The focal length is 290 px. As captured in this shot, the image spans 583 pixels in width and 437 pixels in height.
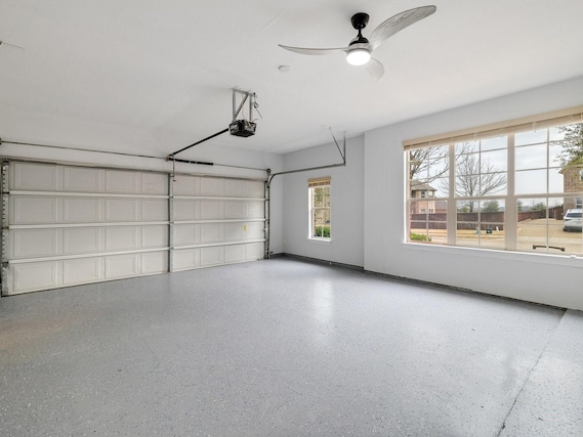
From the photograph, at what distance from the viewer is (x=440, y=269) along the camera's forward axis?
4593 mm

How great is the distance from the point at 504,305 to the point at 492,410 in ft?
7.95

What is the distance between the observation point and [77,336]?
9.60 ft

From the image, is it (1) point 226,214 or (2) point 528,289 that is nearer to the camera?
(2) point 528,289

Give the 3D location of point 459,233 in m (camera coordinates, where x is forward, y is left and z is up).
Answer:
(4.49, -2.65, -0.24)

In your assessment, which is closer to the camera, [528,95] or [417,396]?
[417,396]

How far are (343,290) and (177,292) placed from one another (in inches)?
102

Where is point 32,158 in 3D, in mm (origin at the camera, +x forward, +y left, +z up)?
(4587, 4045, 945)

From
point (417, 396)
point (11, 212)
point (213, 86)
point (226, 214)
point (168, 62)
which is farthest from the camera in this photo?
point (226, 214)

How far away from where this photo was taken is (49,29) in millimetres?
2533

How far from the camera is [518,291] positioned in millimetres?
3810

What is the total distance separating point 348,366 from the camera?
89.9 inches

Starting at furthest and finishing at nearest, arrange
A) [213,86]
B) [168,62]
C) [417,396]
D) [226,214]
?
[226,214] → [213,86] → [168,62] → [417,396]

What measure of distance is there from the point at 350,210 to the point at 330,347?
3922 mm

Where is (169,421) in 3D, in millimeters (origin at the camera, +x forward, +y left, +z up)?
(1711, 715, -1193)

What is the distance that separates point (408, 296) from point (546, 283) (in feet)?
5.46

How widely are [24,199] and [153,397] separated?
440 cm

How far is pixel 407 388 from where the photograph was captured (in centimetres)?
200

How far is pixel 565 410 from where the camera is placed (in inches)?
68.9

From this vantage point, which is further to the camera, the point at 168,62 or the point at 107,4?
the point at 168,62

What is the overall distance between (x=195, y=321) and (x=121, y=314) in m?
1.01

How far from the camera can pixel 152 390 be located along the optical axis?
6.61ft

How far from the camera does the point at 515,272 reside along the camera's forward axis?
383 centimetres
